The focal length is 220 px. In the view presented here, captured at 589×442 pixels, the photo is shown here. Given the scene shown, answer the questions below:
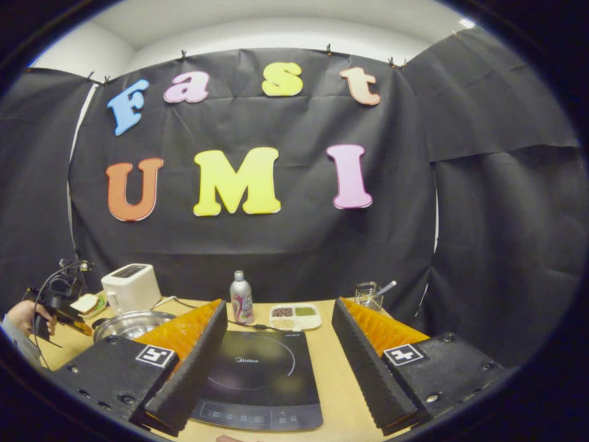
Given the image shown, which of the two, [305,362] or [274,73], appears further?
[274,73]

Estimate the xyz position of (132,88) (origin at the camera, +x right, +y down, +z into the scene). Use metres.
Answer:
(-0.837, -0.814, 0.633)

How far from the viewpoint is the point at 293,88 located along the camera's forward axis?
84.1cm

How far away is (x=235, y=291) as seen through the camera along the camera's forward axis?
0.569 metres

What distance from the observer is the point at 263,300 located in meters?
0.856

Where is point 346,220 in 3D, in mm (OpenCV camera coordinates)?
(216, -3, 859)

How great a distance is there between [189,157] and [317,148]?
558mm

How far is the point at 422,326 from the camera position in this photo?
2.773ft

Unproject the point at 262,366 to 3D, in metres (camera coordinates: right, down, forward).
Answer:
(-0.061, 0.352, 0.346)

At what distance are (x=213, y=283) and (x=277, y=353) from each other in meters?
0.537

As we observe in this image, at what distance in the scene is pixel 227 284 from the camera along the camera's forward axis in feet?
2.741

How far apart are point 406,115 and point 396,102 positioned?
0.101 m

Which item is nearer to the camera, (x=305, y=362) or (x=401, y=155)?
(x=305, y=362)

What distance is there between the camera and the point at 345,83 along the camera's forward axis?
85.7 cm

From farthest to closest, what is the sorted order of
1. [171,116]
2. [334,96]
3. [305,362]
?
[334,96] → [171,116] → [305,362]

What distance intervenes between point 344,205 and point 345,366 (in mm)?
661

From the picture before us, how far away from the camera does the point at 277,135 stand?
33.41 inches

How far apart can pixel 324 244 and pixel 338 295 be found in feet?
0.919

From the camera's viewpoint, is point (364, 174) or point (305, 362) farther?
point (364, 174)

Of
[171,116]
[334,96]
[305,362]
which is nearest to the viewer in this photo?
[305,362]

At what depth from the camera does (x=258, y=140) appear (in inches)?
33.14

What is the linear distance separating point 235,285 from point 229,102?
889mm

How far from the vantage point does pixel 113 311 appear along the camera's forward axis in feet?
1.386
